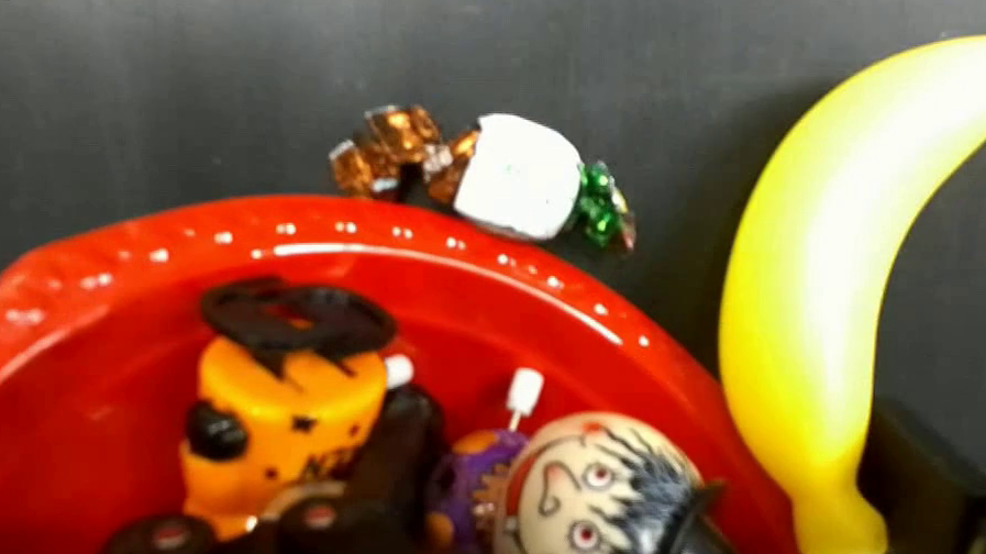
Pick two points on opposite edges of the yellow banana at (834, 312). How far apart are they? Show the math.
Physical size: about 8.5 cm
Endpoints: (781, 486), (916, 48)
Apparent size = sqrt((916 - 781)^2 + (486 - 48)^2) = 458 px
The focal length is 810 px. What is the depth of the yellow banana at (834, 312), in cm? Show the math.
Distance = focal length * physical size / apparent size = 810 * 8.5 / 458 = 15.0 cm
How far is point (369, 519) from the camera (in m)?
0.110
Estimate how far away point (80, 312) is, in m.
0.126
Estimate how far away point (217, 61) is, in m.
0.154
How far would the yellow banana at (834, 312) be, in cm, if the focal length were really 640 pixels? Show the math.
Distance = focal length * physical size / apparent size = 640 * 8.5 / 458 = 11.9 cm
